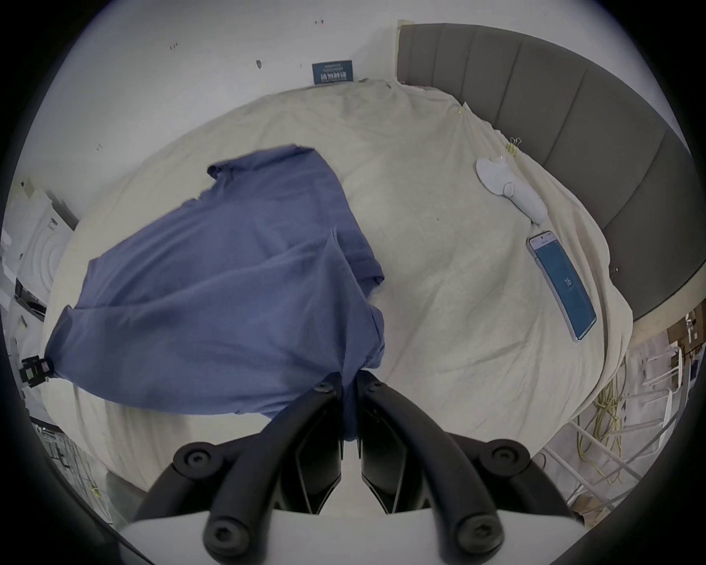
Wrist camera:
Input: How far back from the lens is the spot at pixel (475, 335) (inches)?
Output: The distance from the camera to the spot at pixel (475, 335) is 6.7 inches.
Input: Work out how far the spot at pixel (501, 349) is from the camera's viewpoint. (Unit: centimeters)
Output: Relative to the camera, the spot at pixel (501, 349) sits at a depth of 16.1 centimeters.
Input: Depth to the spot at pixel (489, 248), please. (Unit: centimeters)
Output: The spot at pixel (489, 248) has a depth from the camera of 20.8 centimeters.
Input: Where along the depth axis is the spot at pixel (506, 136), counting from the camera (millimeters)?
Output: The estimated depth of the spot at pixel (506, 136) from the camera is 298 millimeters.
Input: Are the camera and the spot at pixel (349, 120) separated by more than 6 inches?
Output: Yes
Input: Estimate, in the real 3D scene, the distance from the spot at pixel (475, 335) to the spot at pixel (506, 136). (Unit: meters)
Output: Measured in 3D, the distance from the spot at pixel (475, 335) to the spot at pixel (506, 136) is 0.449 meters.
